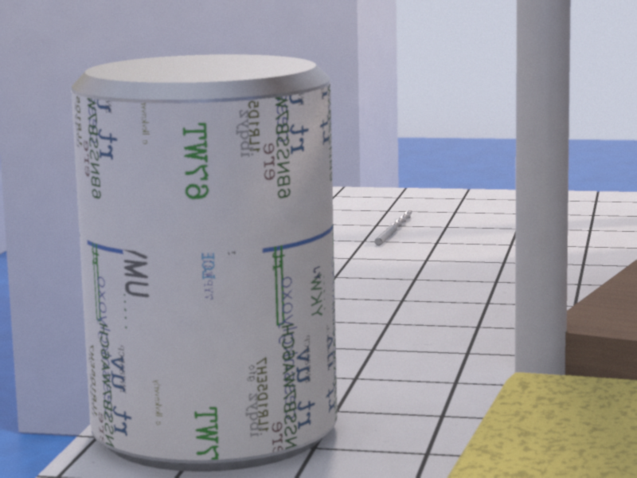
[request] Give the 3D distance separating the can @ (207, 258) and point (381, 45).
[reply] Somewhere around 200 centimeters.
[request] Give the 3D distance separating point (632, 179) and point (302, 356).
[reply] Somewhere around 396 centimeters.
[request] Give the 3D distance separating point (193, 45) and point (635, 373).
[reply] Somewhere around 180 centimeters.
